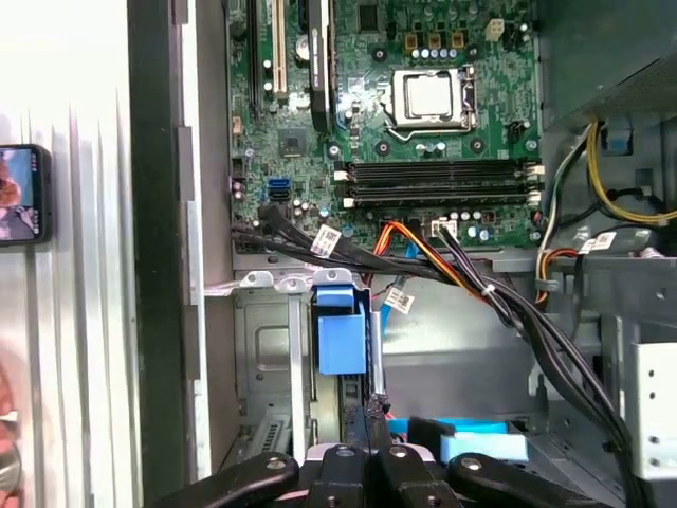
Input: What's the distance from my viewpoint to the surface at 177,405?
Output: It's 0.170 metres away.
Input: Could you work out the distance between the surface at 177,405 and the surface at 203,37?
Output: Straight line: 0.231 metres.
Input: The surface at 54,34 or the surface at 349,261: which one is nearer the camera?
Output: Pretty sure it's the surface at 349,261.
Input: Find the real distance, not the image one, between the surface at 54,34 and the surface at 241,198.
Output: About 0.215 metres.
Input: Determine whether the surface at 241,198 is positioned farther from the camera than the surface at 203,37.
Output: Yes
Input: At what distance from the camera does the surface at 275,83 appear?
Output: The surface at 275,83 sits about 0.313 metres away.
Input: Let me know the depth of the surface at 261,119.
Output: I'd estimate 0.327 metres.
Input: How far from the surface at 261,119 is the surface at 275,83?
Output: They're about 0.030 metres apart.
